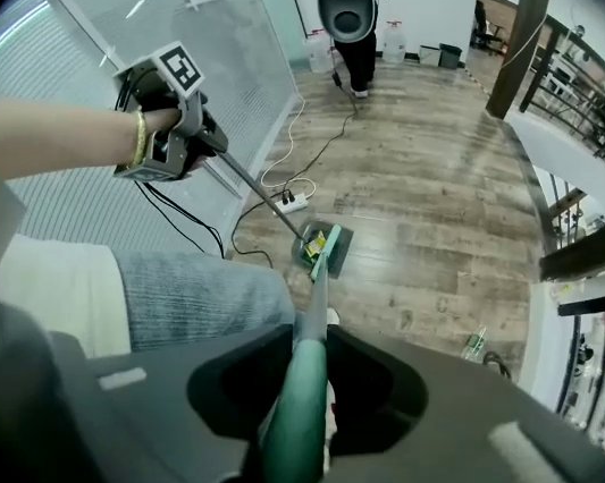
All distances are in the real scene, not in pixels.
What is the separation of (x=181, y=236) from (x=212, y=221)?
0.203m

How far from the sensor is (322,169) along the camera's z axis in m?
1.023

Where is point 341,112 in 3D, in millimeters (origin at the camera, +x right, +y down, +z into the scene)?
(304, -1060, 1194)

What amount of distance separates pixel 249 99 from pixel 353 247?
1.185m

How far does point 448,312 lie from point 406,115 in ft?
4.492

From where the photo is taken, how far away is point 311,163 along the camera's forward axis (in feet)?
3.501

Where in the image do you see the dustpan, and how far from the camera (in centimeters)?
[341, 257], 79.8 centimeters

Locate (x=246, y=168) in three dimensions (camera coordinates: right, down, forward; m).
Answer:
(-0.388, -0.507, 1.116)

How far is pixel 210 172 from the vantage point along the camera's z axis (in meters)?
0.850

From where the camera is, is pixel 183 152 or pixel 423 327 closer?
pixel 183 152

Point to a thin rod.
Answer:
[270,204]

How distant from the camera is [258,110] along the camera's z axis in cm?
106.6

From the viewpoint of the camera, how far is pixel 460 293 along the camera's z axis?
1.876 feet

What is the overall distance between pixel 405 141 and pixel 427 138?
0.164 meters

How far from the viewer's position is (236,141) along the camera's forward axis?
0.970m

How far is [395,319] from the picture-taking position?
632mm

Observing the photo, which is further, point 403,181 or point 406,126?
point 406,126

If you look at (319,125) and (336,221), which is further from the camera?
(319,125)

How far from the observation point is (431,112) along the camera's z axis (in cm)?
95.3

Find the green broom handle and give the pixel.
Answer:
(296,417)
